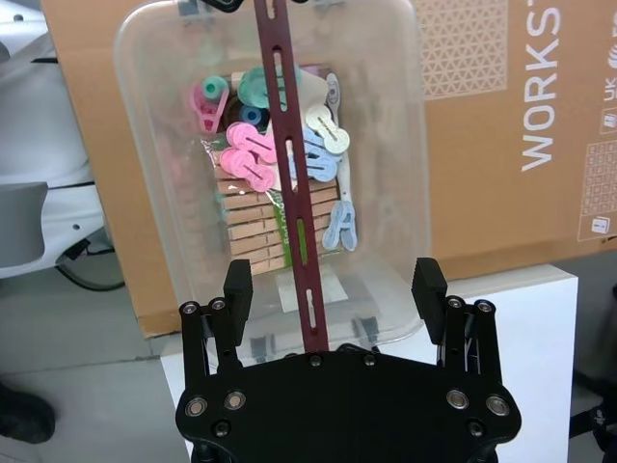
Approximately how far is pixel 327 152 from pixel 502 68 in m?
0.223

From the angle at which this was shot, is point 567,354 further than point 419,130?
Yes

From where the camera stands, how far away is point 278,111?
0.225m

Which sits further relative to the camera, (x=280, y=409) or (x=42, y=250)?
(x=42, y=250)

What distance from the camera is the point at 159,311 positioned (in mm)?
437

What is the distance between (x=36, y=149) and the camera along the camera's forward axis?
48.7 centimetres

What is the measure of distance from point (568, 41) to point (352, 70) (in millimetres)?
244

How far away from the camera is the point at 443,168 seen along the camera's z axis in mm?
433

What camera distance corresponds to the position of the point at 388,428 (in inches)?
4.02

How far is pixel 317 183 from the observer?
0.399 m

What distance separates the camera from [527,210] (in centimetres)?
46.2

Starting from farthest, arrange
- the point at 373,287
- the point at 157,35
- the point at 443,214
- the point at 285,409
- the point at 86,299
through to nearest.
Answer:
the point at 86,299 > the point at 443,214 > the point at 373,287 > the point at 157,35 > the point at 285,409

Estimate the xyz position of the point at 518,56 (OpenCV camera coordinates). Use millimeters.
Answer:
(230, -191, 408)

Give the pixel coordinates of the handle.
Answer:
(298,213)

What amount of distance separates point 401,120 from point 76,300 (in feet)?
3.159

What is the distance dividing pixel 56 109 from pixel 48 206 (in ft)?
0.449

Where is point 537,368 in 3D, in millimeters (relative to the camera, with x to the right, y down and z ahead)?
(298, 177, 483)

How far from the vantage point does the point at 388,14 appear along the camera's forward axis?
0.796 ft

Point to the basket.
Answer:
(395, 116)
